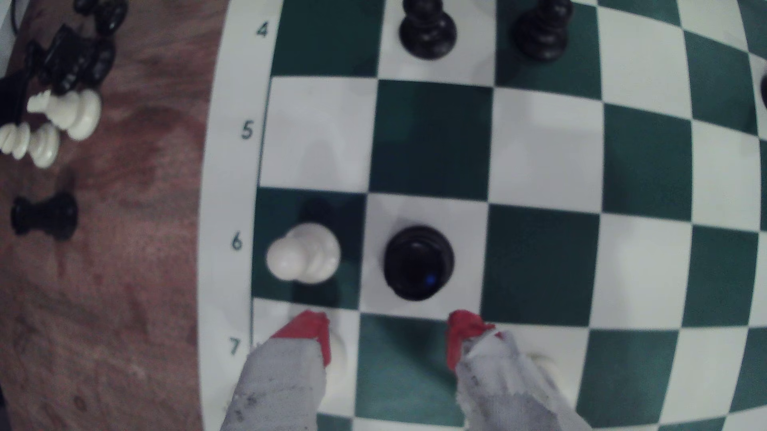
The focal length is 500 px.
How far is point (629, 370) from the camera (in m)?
0.14
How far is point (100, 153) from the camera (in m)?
0.16
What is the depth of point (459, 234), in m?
0.15
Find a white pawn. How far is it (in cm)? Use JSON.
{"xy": [305, 253], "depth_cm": 12.5}
